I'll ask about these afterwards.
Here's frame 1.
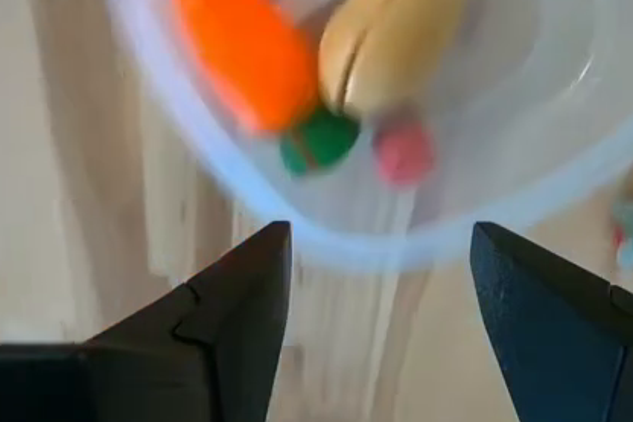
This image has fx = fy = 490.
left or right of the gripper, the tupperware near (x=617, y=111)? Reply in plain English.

Confirmed: right.

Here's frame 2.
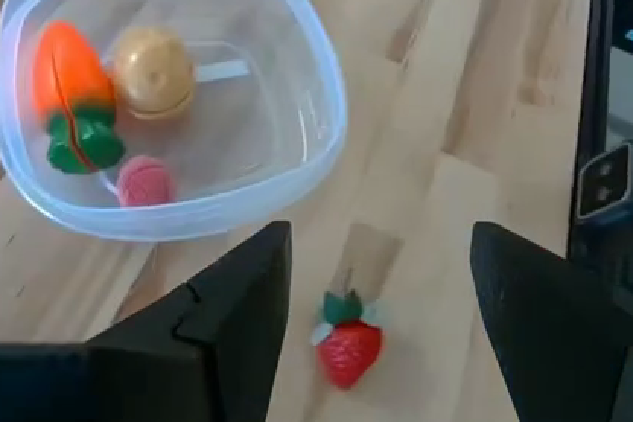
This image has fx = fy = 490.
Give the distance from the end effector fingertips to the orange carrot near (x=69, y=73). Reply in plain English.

It measures 0.215 m.

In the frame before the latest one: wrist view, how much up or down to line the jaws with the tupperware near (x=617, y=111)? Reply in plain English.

Approximately 0.003 m up.

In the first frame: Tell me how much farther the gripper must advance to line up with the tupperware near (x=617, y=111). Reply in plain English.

The tupperware near (x=617, y=111): 0.111 m.

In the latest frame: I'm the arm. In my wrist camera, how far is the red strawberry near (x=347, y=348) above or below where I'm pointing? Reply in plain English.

That's 0.114 m down, gripper frame.

